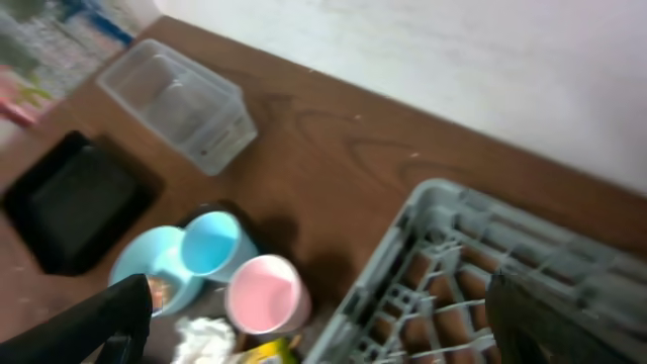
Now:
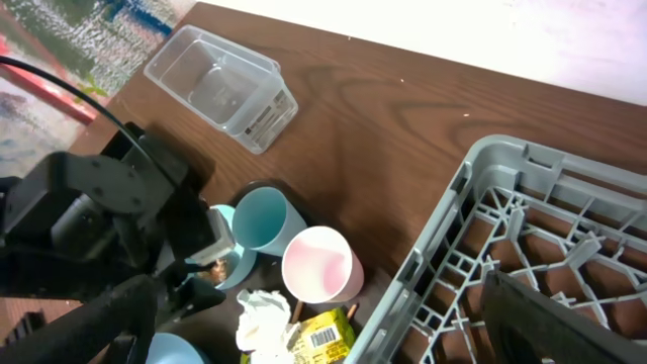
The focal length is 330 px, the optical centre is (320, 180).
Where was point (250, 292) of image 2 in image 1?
[191, 320]
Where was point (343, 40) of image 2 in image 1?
[305, 72]
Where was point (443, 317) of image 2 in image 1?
[382, 349]
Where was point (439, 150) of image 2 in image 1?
[388, 186]
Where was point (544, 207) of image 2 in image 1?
[476, 247]
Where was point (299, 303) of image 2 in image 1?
[243, 333]
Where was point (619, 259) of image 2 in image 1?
hidden
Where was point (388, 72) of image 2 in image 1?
[346, 108]
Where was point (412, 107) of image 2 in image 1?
[366, 143]
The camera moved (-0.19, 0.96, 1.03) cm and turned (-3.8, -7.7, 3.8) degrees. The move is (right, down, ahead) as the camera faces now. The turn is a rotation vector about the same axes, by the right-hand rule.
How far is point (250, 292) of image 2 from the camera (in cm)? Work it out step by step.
Same point in image 1: (191, 320)
Lens distortion: small
With the camera's turn undone = (191, 320) rotated by (3.8, 7.7, -3.8) degrees = (250, 296)
Disparity in y = 296 - 292 = 4 px, too small to triangulate
Depth by eye: about 43.5 cm
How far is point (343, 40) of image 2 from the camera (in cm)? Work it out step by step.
Same point in image 1: (305, 72)
Lens distortion: small
With the camera's turn undone = (305, 72) rotated by (3.8, 7.7, -3.8) degrees = (342, 47)
Disparity in y = 47 - 40 = 7 px, too small to triangulate
Depth by eye: about 58.8 cm
